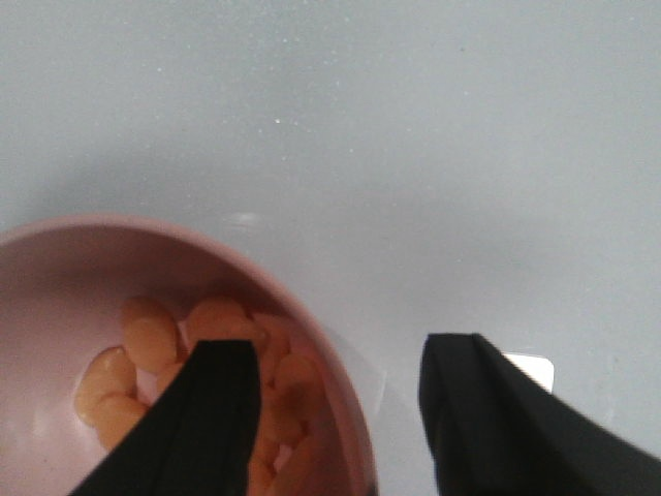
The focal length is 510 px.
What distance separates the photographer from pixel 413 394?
17.4cm

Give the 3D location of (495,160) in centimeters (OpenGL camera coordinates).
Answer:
(5.6, 2.5, -17.0)

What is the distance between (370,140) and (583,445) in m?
0.12

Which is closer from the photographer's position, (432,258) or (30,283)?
(30,283)

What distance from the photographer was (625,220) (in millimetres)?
166

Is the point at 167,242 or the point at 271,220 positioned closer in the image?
the point at 167,242

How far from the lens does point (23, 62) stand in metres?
0.19

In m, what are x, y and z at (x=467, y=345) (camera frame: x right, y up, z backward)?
(0.031, -0.024, -0.113)

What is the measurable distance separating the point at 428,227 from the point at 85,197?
123 millimetres

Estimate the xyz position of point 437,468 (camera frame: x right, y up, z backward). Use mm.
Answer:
(22, -46, -101)

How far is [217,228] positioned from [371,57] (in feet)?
0.26

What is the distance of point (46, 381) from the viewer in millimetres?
175

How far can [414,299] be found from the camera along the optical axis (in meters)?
0.17

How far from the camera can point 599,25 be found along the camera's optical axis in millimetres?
166

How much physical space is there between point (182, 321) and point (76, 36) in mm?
109

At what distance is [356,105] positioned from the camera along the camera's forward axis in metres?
0.17

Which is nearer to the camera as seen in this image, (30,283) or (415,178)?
(30,283)

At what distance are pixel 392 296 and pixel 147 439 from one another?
0.10m

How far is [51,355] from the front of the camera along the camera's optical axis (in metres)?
0.17

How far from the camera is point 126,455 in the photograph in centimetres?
8.1

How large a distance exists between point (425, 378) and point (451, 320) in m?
0.06
